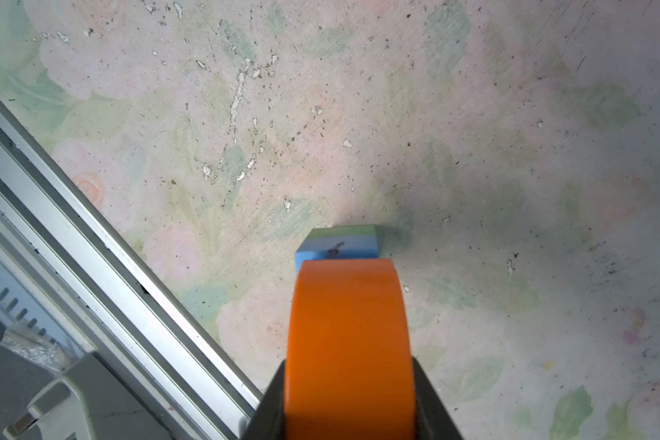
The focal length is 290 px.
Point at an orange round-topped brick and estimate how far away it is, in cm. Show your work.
Pixel: (348, 384)
Edges: (286, 356), (410, 356)
Apparent size = 410 − 286 = 124 px
Real size ≈ 3.2 cm
Depth = focal length × real size / apparent size = 290 × 3.2 / 124 = 7.5 cm
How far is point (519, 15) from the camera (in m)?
0.202
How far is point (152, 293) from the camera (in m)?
0.243
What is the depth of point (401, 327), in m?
0.079
